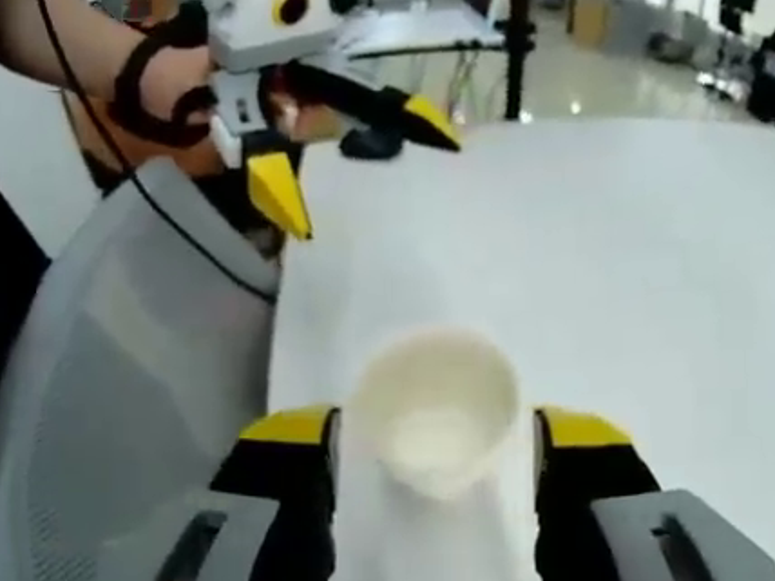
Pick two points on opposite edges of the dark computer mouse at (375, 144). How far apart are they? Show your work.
Real span ≈ 9.4 cm
Endpoints: (339, 144), (402, 144)
Span in pixels = 402 − 339 = 63 px
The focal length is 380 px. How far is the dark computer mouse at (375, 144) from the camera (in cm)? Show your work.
Distance = focal length × real span / span in pixels = 380 × 9.4 / 63 = 56.7 cm
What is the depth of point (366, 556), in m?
0.17
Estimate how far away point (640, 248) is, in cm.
38.1
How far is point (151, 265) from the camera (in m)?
0.23
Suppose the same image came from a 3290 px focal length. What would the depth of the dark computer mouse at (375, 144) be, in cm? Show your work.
Distance = focal length × real span / span in pixels = 3290 × 9.4 / 63 = 490.9 cm
